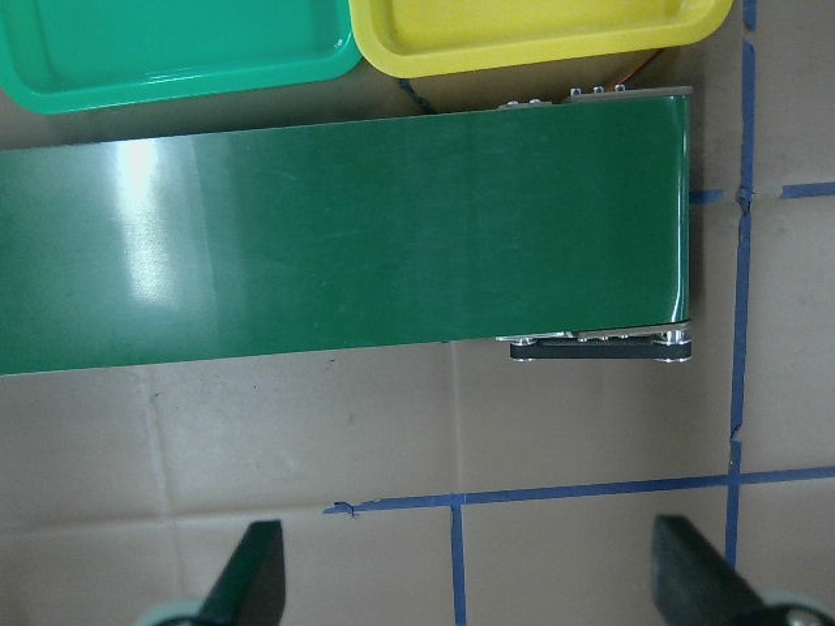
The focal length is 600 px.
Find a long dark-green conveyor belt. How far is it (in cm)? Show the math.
Pixel: (523, 224)
Opposite edges: (337, 123), (350, 346)
Apparent size = √((350 - 337)² + (346 - 123)²) = 223 px
True size ≈ 14.6 cm
Distance from the camera = focal length × true size / apparent size = 600 × 14.6 / 223 = 39.3 cm
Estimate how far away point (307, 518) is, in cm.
51.5
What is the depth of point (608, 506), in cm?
51.6
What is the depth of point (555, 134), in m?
0.385
